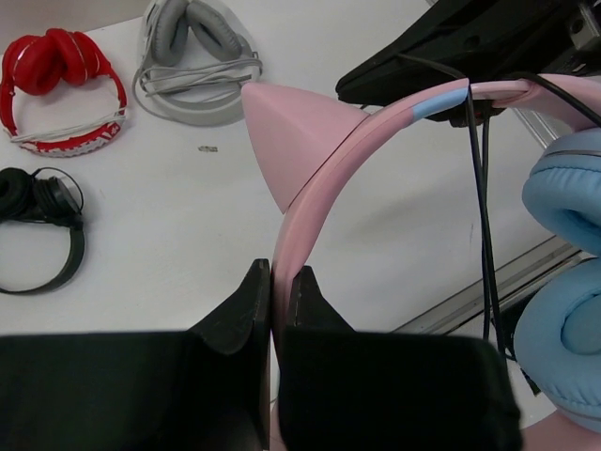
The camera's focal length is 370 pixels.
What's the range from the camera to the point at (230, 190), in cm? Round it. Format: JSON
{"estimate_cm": 58}

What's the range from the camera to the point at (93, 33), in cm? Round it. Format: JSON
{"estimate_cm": 65}

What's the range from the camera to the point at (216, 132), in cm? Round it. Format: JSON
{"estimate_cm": 61}

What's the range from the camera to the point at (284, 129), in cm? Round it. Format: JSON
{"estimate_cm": 13}

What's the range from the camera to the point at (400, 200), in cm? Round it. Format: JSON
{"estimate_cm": 61}

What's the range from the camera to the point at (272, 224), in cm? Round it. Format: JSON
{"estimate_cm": 57}

